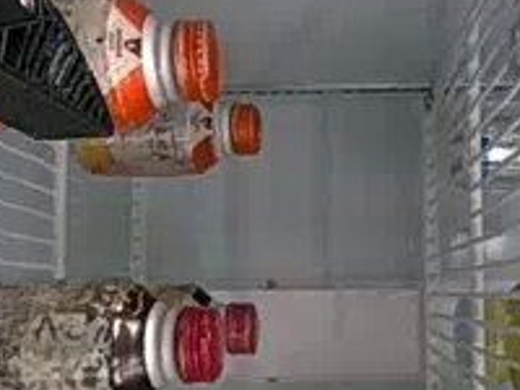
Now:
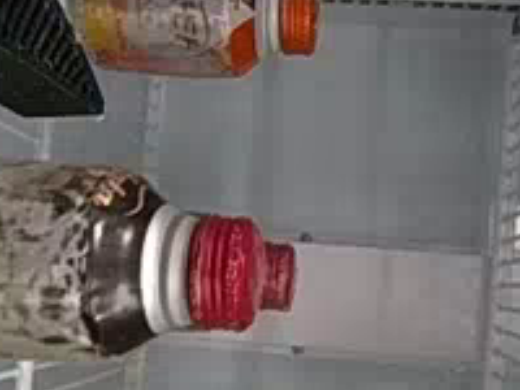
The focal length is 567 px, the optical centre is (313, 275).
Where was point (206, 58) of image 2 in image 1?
[176, 166]
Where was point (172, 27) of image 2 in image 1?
[149, 147]
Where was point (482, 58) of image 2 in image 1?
[404, 128]
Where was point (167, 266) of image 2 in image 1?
[161, 344]
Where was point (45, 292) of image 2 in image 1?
[85, 370]
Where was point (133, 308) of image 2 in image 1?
[141, 373]
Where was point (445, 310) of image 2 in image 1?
[390, 336]
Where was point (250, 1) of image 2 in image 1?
[207, 123]
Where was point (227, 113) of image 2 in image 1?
[199, 186]
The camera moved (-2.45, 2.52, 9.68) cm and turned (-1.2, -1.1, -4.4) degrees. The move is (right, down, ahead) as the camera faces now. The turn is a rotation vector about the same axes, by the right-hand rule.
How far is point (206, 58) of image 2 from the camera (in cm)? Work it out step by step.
Match in image 1: (176, 166)
Lens distortion: small
Without the rotation = (176, 166) rotated by (1.2, 1.1, 4.4) degrees = (196, 144)
Disparity in y = 144 - 58 = 86 px
Pixels from centre = 144 - 275 = -131 px
Depth = (focal length * move down - pixels from centre * move ahead) / disparity = (567 * 2.52 - (-131) * 9.68) / 86 = (1428.84 - (-1268.08)) / 86 = 2696.92 / 86 = 31.4 cm
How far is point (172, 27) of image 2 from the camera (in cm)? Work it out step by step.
Match in image 1: (149, 147)
Lens distortion: small
Without the rotation = (149, 147) rotated by (1.2, 1.1, 4.4) degrees = (171, 123)
Disparity in y = 123 - 27 = 96 px
Pixels from centre = 123 - 275 = -152 px
Depth = (focal length * move down - pixels from centre * move ahead) / disparity = (567 * 2.52 - (-152) * 9.68) / 96 = (1428.84 - (-1471.36)) / 96 = 2900.2 / 96 = 30.2 cm
